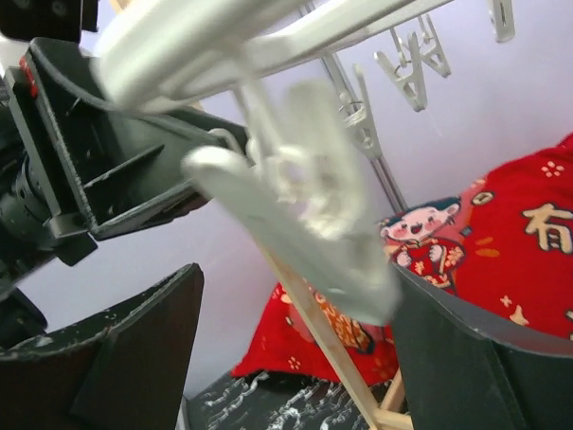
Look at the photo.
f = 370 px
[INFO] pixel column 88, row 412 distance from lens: 3 in
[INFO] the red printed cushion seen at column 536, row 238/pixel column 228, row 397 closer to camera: the red printed cushion seen at column 536, row 238
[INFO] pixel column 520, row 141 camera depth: 24 in
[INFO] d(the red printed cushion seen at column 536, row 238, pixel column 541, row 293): 3 in
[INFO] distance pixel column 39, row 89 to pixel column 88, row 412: 7 in
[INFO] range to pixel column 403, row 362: 5 in
